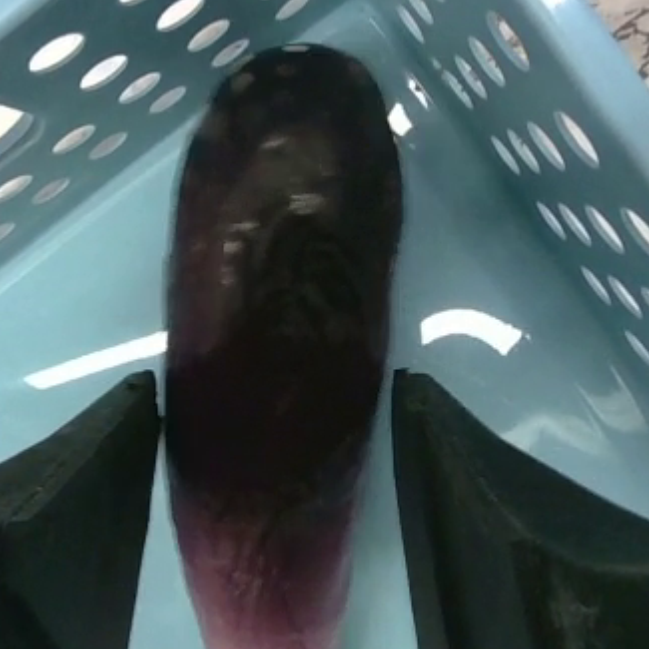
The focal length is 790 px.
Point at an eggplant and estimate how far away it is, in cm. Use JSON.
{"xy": [290, 192], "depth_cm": 11.9}
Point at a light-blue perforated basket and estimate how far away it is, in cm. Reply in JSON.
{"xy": [534, 278], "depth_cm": 16.7}
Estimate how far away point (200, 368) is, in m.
0.126
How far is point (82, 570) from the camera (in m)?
0.092
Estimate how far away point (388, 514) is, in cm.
17.9
